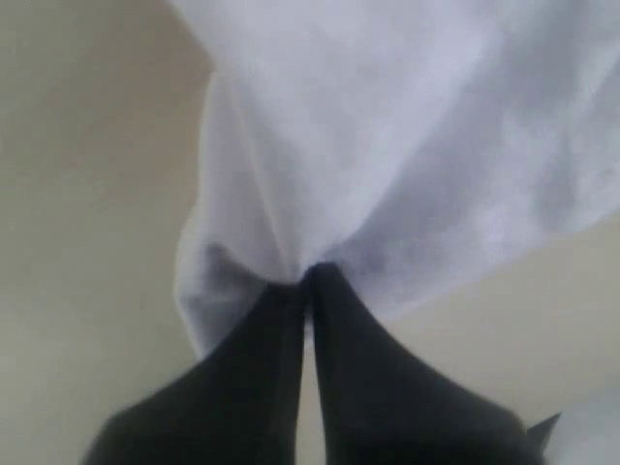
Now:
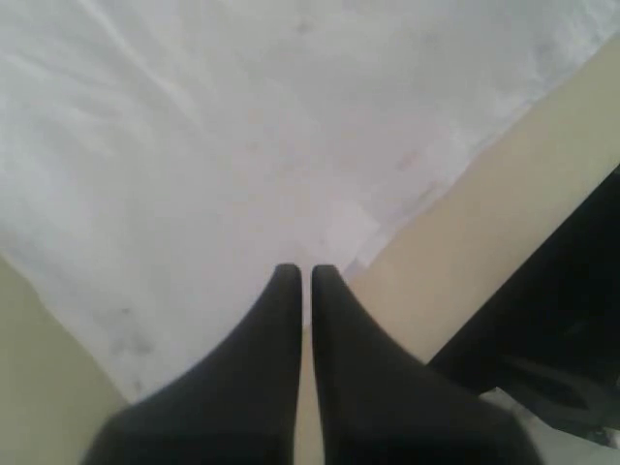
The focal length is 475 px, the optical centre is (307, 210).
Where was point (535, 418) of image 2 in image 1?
out of view
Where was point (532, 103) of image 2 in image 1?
out of view
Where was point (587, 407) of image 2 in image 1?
out of view
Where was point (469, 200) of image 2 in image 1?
out of view
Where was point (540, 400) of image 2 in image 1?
out of view
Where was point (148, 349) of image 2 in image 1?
hidden
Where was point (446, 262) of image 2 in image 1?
out of view
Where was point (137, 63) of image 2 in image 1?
out of view
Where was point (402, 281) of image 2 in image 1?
out of view
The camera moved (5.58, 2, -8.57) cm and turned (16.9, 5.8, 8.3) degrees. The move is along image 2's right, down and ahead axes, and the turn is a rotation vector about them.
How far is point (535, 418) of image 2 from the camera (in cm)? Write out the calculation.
In image 1: out of view, so can't triangulate
Estimated depth ≈ 40.4 cm
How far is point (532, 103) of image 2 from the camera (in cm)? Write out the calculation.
In image 1: out of view, so can't triangulate
Estimated depth ≈ 24.5 cm
